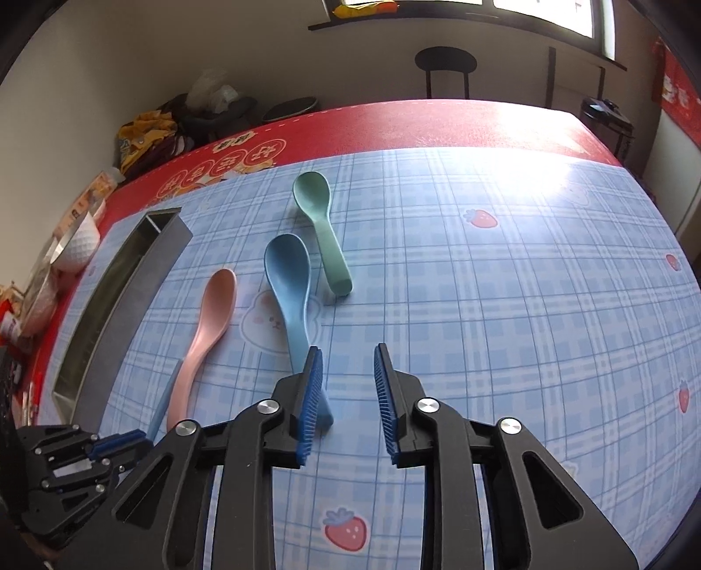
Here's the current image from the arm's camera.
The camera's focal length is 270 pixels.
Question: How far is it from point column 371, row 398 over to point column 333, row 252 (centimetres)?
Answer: 11

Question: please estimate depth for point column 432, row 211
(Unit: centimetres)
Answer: 23

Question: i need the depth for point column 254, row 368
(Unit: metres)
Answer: 0.18

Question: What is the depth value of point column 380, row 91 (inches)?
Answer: 36

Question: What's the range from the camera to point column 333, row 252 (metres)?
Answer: 0.20

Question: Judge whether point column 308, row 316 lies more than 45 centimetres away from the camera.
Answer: No.

